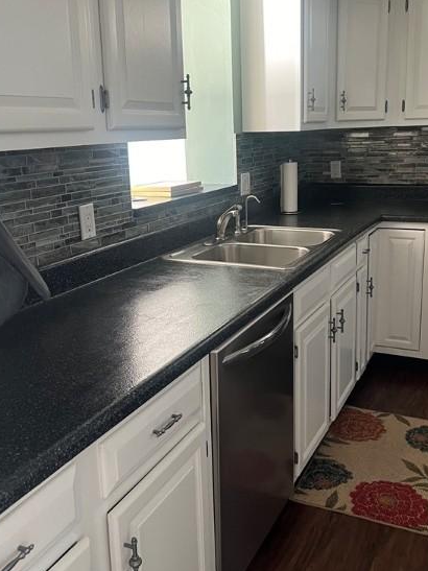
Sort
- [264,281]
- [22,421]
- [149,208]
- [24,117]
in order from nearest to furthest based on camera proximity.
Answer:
[22,421], [24,117], [264,281], [149,208]

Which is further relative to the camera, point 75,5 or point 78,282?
point 78,282

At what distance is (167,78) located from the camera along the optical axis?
1702mm

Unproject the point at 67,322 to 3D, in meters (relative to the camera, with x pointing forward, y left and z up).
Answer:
(1.55, 0.39, -0.10)

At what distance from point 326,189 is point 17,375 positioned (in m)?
2.91

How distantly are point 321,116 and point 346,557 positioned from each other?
85.3 inches

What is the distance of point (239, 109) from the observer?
2.88 m

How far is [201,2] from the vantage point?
2689mm

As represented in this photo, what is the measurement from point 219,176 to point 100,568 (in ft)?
7.02

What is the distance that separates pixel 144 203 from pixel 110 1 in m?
0.95

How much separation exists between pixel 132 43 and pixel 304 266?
93cm

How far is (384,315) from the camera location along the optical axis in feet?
10.6

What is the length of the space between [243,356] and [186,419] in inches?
10.5

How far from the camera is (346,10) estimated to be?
3.10 m

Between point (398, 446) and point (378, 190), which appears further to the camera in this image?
point (378, 190)

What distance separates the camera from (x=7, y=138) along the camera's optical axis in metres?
1.21

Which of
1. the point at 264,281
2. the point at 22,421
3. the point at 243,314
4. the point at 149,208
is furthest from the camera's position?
the point at 149,208

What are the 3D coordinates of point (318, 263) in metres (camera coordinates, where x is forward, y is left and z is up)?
(2.10, -0.39, 0.08)

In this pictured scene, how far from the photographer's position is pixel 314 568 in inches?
74.8

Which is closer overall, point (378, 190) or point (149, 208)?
point (149, 208)

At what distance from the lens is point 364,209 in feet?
10.6

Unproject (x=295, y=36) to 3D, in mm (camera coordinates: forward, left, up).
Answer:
(2689, -403, 1227)

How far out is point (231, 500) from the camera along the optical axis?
161 cm
